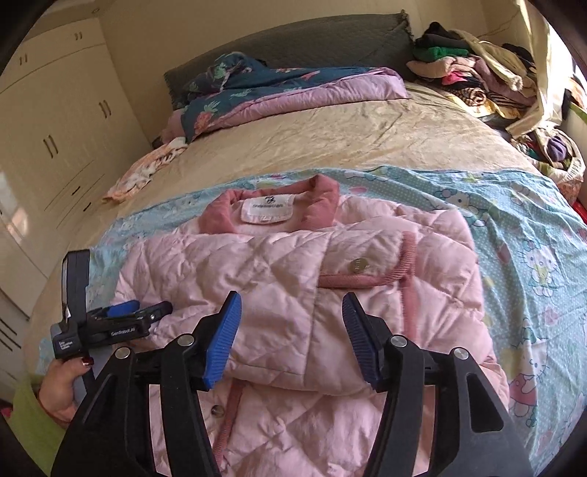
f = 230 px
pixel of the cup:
Not in view
small floral cloth position in the image:
<147, 169>
range to the pink quilted jacket at <294, 279>:
20.5 centimetres
the snap at <358, 265> camera distance:
18.9 centimetres
